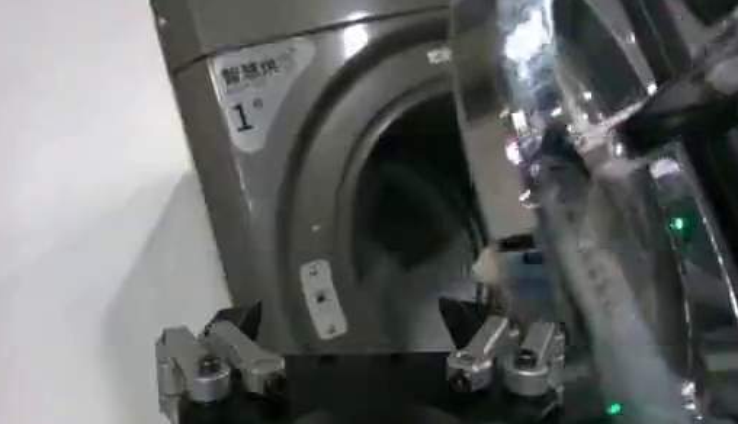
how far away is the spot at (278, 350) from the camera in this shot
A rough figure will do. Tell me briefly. Around 51 cm.
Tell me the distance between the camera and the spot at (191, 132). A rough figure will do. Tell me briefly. 56 cm from the camera.
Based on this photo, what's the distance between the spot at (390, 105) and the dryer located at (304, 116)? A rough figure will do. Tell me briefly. It's about 11 cm.
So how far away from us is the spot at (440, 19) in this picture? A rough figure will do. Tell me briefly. Around 64 cm.
